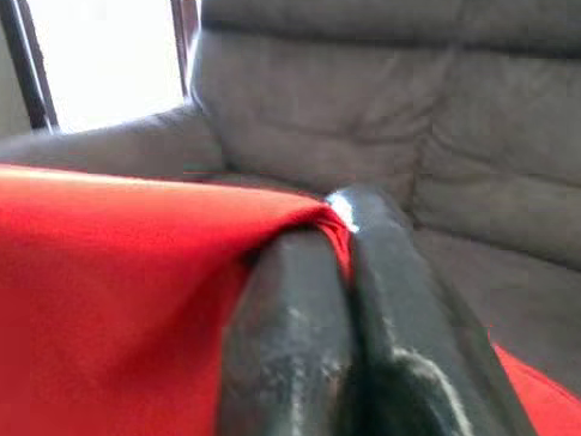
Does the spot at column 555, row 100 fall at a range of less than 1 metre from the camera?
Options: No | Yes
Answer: Yes
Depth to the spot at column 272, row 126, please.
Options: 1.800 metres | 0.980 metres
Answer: 0.980 metres
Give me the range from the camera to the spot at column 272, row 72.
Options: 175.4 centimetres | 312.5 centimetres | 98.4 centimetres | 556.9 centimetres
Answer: 98.4 centimetres
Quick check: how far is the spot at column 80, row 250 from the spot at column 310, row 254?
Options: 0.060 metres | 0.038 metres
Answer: 0.038 metres
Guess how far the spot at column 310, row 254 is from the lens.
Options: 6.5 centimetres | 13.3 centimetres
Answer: 6.5 centimetres
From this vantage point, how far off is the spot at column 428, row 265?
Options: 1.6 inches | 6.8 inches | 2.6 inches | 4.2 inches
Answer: 2.6 inches
